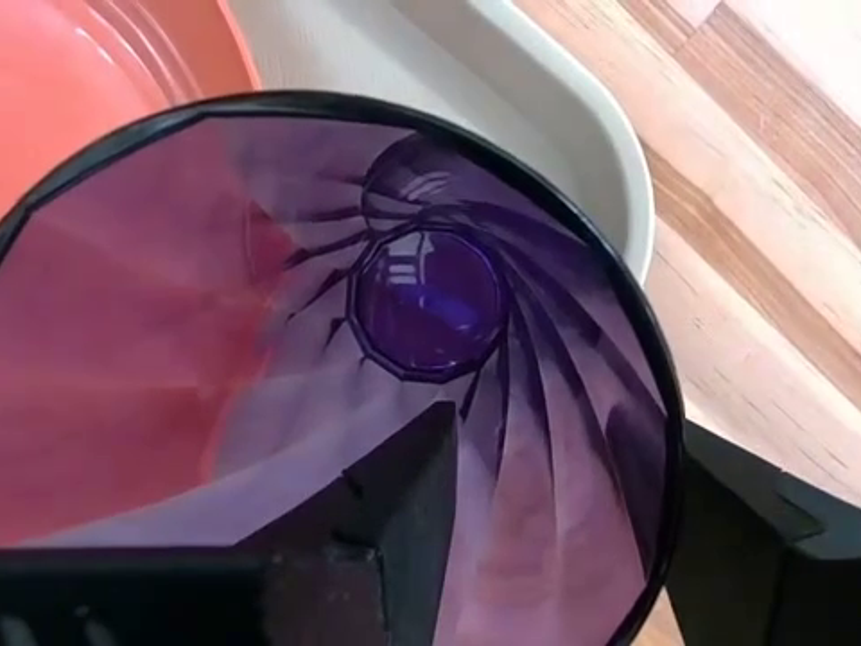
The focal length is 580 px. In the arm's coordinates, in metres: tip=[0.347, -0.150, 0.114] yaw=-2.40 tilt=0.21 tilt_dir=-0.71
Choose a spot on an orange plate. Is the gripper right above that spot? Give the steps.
Orange plate: at (36, 70)
Spot straight below the gripper: (529, 324)
Offset right in the image: about -0.169 m
Offset up in the image: about 0.087 m
Image right, in the arm's axes = (cos(yaw), sin(yaw)) = (cos(-2.40), sin(-2.40)) = (-0.737, -0.675)
Image up, in the arm's axes = (-sin(yaw), cos(yaw)) = (0.675, -0.737)
Move = offset right * image right + offset up * image up = -0.169 * (-0.737, -0.675) + 0.087 * (0.675, -0.737) = (0.183, 0.050) m
Target = tip + move = (0.347, -0.150) + (0.183, 0.050) = (0.530, -0.100) m
Distance to move = sqrt(0.183^2 + 0.050^2) = 0.190 m
Lined up (within 0.02 m)? 0.190 >= 0.02, so no
